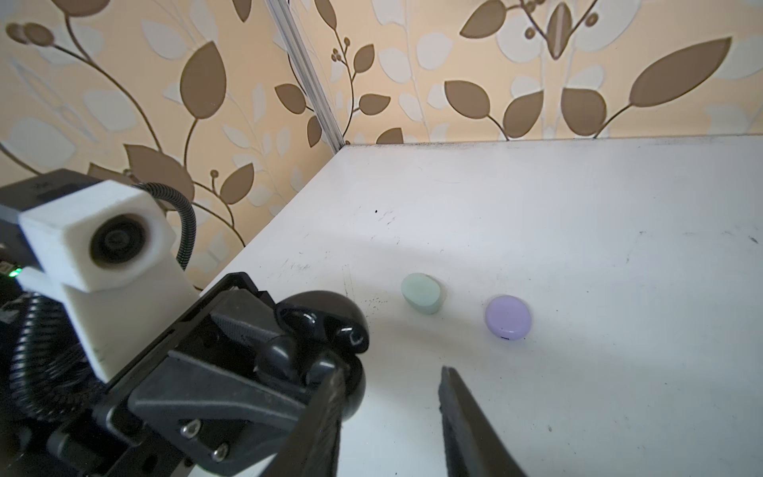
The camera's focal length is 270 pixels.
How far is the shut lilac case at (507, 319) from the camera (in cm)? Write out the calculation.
True size: about 4.8 cm
Edges: (504, 338), (512, 296)
Size in pixels = sqrt((512 - 504)^2 + (338 - 296)^2) = 43 px
Distance = focal length * true size / size in pixels = 270 * 4.8 / 43 = 30.1 cm
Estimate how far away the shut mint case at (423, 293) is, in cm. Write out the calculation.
True size: about 6.1 cm
Edges: (402, 282), (442, 303)
Size in pixels = sqrt((442 - 402)^2 + (303 - 282)^2) = 45 px
Distance = focal length * true size / size in pixels = 270 * 6.1 / 45 = 36.6 cm
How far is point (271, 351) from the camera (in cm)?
11.4
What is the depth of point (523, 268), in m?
0.365
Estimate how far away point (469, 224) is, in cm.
45.0
